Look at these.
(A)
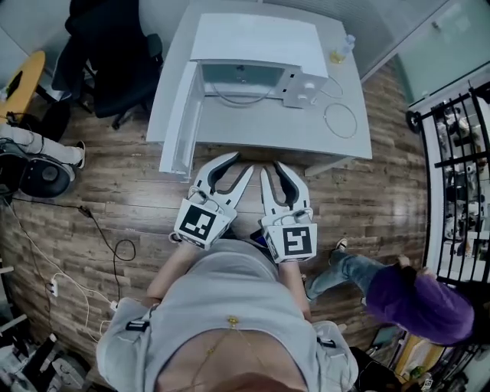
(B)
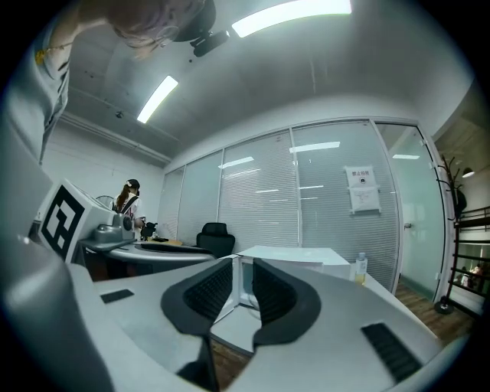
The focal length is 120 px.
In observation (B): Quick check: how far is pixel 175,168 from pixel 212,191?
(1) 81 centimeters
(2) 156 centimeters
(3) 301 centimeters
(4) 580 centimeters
(2) 156 centimeters
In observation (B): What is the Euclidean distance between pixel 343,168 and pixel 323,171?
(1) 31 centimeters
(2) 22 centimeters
(2) 22 centimeters
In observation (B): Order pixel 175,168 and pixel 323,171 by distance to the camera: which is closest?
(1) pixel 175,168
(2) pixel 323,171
(2) pixel 323,171
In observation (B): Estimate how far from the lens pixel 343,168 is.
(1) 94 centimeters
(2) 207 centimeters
(1) 94 centimeters
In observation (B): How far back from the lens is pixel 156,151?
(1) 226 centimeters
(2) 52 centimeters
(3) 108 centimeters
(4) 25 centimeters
(1) 226 centimeters
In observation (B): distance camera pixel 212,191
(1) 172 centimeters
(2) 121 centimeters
(1) 172 centimeters
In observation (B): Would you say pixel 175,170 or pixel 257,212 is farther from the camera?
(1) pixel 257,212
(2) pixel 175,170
(2) pixel 175,170
